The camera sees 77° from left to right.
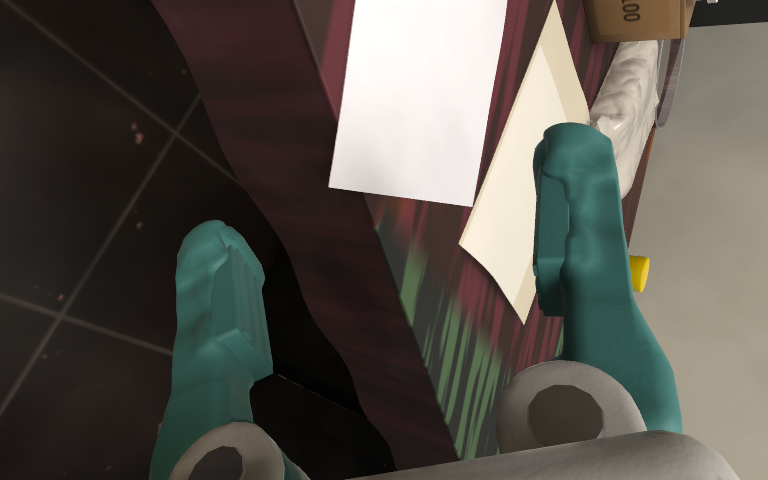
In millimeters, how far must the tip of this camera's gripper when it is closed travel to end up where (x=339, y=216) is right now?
56

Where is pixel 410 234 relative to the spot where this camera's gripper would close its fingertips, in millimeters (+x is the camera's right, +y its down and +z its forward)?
(10, 6, 65)

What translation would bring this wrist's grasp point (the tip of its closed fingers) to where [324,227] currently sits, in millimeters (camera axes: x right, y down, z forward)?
(-23, 3, 64)

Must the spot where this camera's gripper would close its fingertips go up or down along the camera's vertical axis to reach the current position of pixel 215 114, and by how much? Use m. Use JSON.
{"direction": "up", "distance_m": 0.037}

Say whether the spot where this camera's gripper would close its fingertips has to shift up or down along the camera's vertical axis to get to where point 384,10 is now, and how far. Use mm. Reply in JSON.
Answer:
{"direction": "up", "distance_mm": 63}

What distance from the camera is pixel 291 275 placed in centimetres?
89.1

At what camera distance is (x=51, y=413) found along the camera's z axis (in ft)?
2.158

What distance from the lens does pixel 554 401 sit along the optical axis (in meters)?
0.063

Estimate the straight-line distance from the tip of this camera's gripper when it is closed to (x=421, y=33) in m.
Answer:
0.078

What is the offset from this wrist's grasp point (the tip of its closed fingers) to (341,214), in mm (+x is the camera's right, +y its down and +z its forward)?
(-16, -1, 51)

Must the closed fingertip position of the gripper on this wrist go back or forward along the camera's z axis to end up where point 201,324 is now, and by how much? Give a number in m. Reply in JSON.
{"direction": "back", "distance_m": 0.024}

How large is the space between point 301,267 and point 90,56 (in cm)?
58.1

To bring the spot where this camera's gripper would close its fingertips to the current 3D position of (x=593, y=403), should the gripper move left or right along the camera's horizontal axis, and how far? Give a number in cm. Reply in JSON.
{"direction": "right", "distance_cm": 2.6}

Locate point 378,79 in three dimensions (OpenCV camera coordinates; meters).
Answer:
(-0.002, -0.051, 0.154)

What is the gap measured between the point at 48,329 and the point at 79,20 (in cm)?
39.9

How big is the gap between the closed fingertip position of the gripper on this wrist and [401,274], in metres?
0.069

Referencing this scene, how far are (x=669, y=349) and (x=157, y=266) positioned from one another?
2.328ft

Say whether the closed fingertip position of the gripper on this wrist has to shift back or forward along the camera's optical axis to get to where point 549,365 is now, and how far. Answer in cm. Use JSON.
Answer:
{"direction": "back", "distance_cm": 5.5}

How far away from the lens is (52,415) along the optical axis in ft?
2.163

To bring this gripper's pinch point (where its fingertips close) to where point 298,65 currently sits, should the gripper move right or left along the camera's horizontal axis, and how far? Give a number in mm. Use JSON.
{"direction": "left", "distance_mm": 25}
